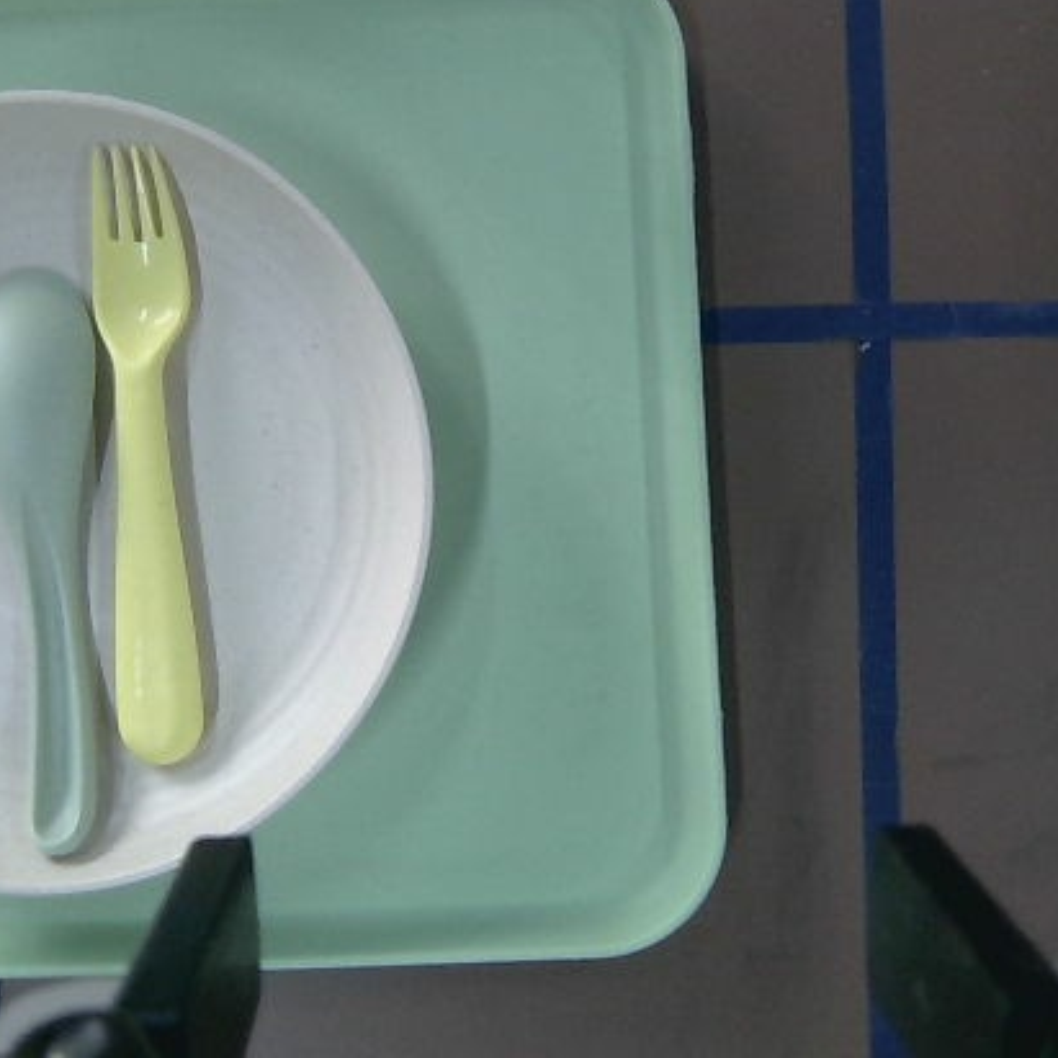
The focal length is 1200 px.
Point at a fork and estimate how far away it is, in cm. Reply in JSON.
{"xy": [140, 258], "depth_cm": 31.2}
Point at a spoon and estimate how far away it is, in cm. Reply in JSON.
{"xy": [27, 361], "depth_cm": 30.6}
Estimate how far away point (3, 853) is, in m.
0.306
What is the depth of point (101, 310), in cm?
31.3
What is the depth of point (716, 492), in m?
0.323
